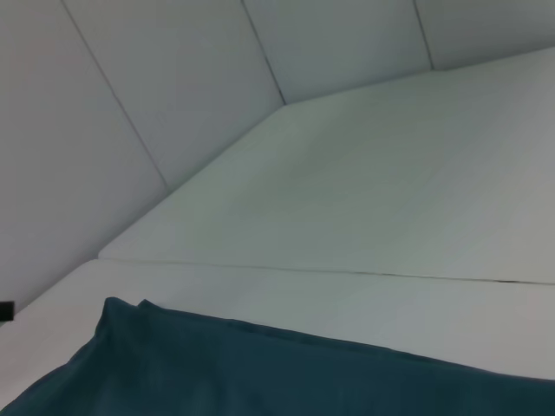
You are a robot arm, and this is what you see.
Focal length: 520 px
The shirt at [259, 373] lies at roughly 45.4cm from the camera.
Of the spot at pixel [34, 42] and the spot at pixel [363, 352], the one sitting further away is the spot at pixel [34, 42].
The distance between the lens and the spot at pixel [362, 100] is 105.5cm.
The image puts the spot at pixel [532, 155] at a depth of 58.8cm.
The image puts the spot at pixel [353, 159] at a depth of 80.0cm.
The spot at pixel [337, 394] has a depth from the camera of 39.4cm.
